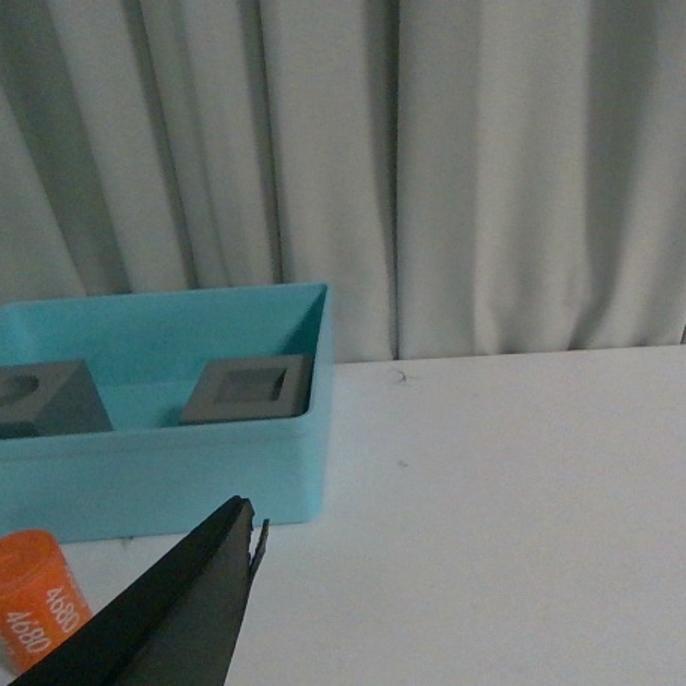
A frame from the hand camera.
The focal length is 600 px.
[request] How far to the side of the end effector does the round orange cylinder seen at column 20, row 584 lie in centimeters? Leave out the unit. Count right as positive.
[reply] -22.6
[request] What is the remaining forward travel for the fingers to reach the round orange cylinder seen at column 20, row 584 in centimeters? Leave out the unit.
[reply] 14.1
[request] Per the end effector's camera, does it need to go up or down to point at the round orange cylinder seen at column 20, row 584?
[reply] down
